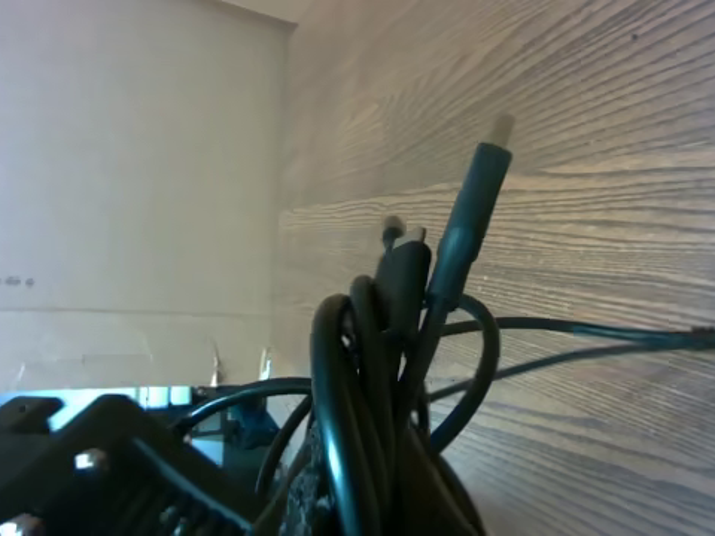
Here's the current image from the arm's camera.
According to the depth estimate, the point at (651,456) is 0.260 metres from the camera.
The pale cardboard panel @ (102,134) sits 0.931 metres from the camera.
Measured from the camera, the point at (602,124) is 0.299 metres away.
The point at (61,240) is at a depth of 0.905 metres.
